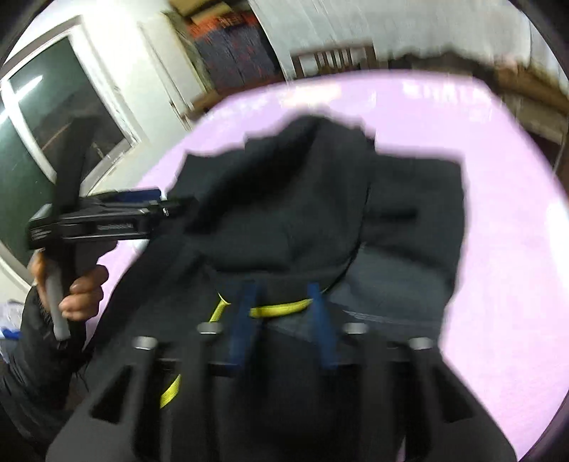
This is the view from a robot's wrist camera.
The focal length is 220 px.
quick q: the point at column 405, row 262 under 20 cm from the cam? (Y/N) Y
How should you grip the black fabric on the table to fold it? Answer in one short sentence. Pinch an edge gently and move it slowly so the fabric doesn't bunch up.
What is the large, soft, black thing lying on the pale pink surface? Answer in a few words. A piece of clothing
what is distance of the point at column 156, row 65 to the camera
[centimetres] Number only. 90.7
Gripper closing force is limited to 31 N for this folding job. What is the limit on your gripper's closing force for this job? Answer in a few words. 31 N
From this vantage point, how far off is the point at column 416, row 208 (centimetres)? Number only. 16.1
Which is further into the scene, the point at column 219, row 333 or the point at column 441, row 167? point at column 441, row 167
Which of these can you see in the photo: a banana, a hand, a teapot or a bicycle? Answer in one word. Hand
